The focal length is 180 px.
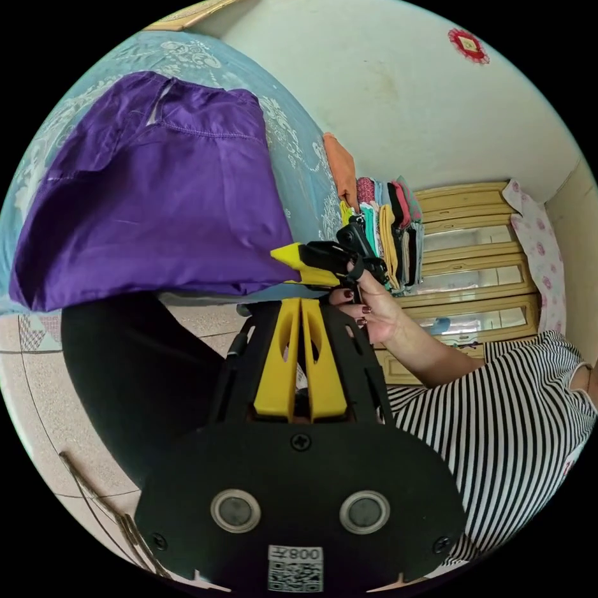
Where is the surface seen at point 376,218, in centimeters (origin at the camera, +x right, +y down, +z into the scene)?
(33.1, -34.9, 68.7)

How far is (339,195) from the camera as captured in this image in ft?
2.397

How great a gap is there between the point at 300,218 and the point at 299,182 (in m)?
0.138

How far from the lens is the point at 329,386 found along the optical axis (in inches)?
2.70

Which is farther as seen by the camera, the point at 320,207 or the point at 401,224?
the point at 401,224

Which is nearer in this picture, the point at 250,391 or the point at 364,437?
the point at 364,437

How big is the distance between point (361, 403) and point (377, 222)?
0.790m

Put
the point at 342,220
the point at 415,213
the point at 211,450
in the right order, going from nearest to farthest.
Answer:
the point at 211,450 → the point at 342,220 → the point at 415,213

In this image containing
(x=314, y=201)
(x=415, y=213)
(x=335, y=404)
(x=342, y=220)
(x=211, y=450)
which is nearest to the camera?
(x=211, y=450)

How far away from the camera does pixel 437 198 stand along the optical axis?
1264 mm

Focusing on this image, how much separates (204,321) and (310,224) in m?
0.677

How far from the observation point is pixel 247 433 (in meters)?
0.047

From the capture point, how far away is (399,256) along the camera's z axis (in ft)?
3.471

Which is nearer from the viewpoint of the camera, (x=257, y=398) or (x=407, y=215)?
(x=257, y=398)

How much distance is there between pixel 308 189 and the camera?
0.487 m

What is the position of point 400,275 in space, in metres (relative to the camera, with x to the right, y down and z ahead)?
(0.657, -0.160, 1.046)

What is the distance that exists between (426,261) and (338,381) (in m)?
1.805

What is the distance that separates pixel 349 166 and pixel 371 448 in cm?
123.2

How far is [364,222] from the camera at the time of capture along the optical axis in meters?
0.696

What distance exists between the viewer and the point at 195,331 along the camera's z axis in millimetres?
758

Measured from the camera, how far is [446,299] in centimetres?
129.3

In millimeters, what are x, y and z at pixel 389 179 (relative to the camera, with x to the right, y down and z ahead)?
(801, -1080, 1282)

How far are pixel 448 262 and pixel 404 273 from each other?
2.424 feet
